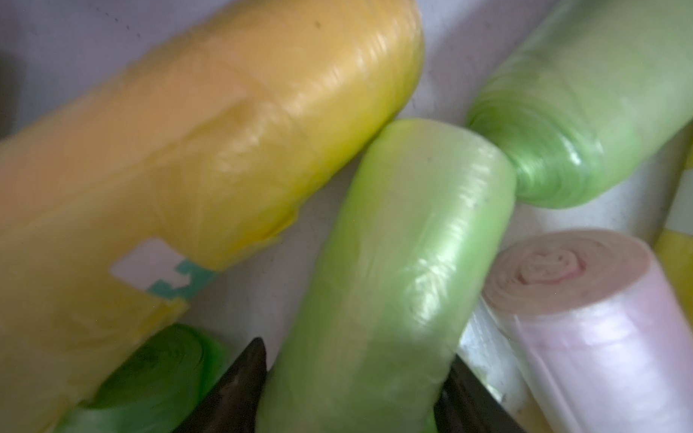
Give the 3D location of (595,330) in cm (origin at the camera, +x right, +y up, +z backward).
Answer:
(7.0, -3.0, -7.3)

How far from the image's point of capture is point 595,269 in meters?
0.077

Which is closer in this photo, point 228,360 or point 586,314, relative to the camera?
point 586,314

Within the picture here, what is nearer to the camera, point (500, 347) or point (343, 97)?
point (343, 97)

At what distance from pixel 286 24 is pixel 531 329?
4.18 inches

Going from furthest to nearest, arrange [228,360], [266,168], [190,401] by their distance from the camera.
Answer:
[228,360] → [190,401] → [266,168]

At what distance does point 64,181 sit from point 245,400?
0.065 m

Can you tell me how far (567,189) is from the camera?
7.3 centimetres

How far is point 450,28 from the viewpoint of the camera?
0.097 metres

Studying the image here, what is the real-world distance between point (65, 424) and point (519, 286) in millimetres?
136

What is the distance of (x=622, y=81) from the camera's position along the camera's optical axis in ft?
0.212

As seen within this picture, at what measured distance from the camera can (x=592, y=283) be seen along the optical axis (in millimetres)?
75

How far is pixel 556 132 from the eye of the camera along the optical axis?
0.218 ft

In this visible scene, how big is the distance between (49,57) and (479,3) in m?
0.169

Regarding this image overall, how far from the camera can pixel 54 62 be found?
3.81 inches

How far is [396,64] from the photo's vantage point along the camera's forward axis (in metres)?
0.068

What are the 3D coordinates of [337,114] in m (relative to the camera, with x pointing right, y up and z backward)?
(-0.002, 0.024, -0.064)
